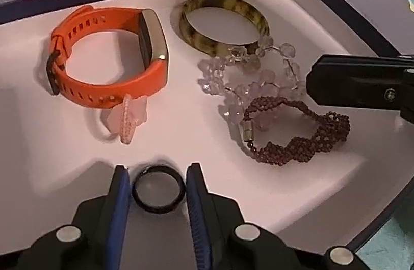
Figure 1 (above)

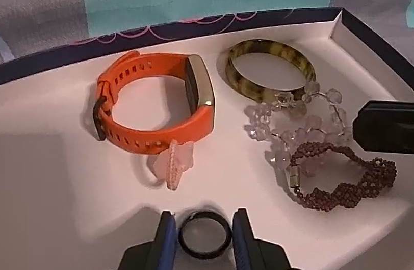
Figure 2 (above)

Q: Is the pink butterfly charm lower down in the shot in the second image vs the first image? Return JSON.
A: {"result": "yes"}
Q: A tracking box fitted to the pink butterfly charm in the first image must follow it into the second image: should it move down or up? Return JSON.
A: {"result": "down"}
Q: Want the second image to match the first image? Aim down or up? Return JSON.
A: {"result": "down"}
